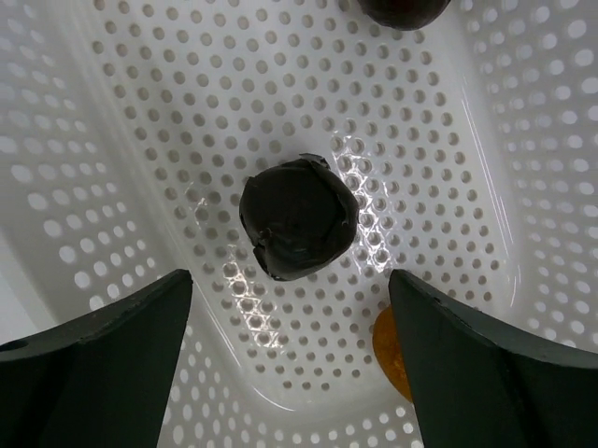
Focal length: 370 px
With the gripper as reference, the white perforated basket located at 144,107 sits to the left.
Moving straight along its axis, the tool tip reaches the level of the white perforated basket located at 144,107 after 3.7 in.
